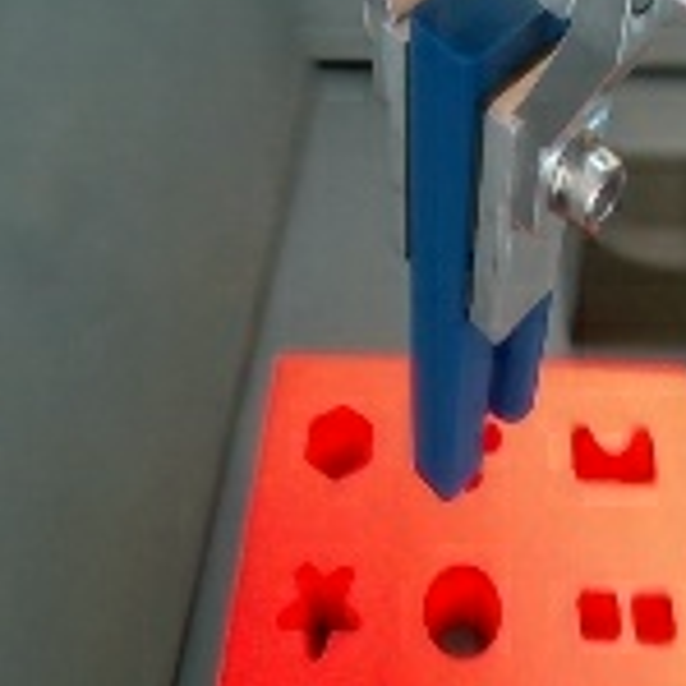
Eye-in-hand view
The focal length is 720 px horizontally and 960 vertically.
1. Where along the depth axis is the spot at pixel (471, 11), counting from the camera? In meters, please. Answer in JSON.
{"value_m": 0.119}
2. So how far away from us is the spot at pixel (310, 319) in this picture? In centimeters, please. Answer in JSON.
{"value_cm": 49.3}
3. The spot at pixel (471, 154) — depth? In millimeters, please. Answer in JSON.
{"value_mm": 119}
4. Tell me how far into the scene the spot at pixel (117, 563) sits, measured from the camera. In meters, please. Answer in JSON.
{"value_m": 0.372}
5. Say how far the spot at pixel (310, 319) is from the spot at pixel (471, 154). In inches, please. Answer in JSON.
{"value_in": 14.8}
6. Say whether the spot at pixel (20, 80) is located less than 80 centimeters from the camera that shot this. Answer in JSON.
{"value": true}
